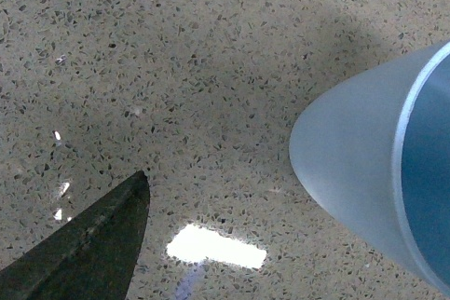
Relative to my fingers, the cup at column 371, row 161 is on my right.
